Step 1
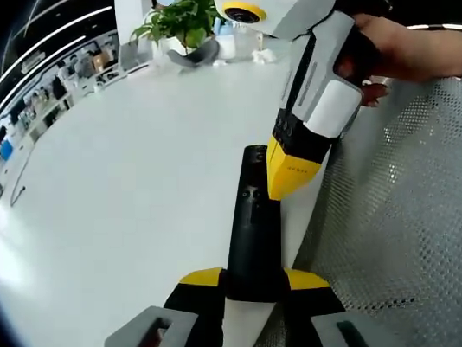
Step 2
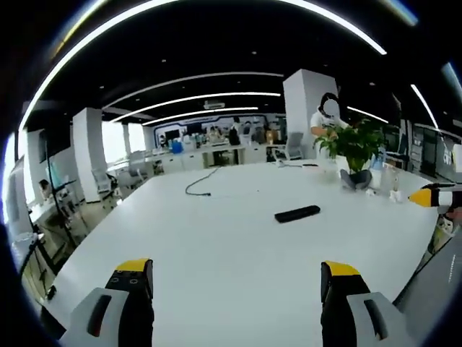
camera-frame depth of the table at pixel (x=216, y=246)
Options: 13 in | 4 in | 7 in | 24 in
13 in
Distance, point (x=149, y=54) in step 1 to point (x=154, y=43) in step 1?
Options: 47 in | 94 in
94 in
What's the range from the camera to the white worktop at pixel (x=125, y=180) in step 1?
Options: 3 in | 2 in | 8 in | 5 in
8 in
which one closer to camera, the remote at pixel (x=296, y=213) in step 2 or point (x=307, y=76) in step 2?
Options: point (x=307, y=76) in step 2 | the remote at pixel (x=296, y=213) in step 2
the remote at pixel (x=296, y=213) in step 2
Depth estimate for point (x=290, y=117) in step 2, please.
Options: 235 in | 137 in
137 in
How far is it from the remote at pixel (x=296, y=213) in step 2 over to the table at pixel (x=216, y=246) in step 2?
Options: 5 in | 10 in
10 in
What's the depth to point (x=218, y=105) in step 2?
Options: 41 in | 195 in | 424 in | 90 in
195 in
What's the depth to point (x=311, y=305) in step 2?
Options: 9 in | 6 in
6 in
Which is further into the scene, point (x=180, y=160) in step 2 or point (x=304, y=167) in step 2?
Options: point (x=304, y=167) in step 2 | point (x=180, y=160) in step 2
point (x=180, y=160) in step 2
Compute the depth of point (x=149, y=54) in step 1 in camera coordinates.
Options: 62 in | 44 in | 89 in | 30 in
89 in
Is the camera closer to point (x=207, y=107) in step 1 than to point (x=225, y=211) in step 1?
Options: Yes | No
No
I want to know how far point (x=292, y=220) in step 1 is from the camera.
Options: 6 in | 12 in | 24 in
6 in
